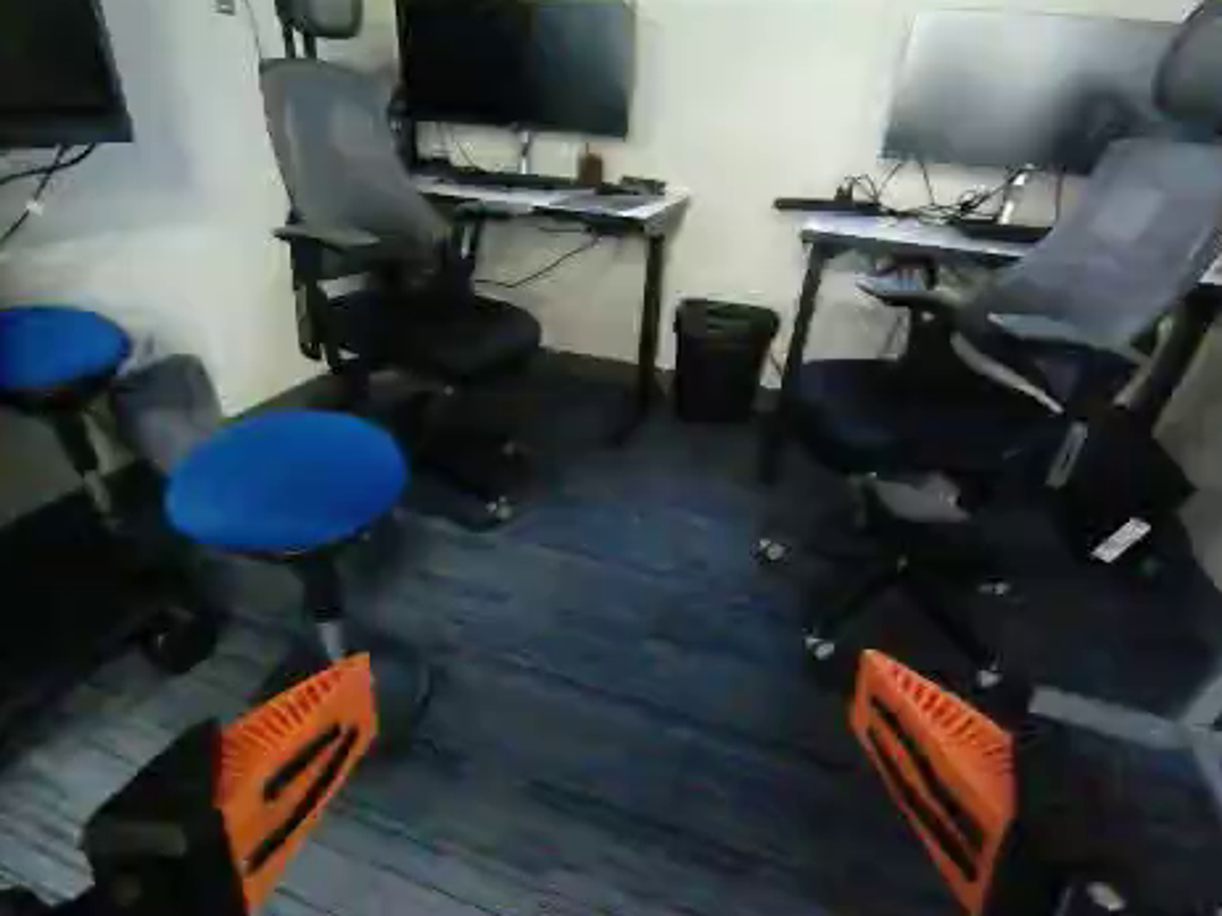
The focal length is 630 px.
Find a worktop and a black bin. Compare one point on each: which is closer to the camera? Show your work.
Worktop: pixel (568, 204), depth ≈ 197.9 cm
Black bin: pixel (724, 357), depth ≈ 233.4 cm
Compare the depths: 197.9 < 233.4
Answer: worktop
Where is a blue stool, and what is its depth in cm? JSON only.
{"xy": [283, 484], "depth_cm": 89.5}
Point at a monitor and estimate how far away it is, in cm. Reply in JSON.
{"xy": [515, 62], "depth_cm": 208.0}
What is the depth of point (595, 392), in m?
2.64
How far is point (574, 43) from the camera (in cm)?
200.1
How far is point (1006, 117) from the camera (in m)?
1.79
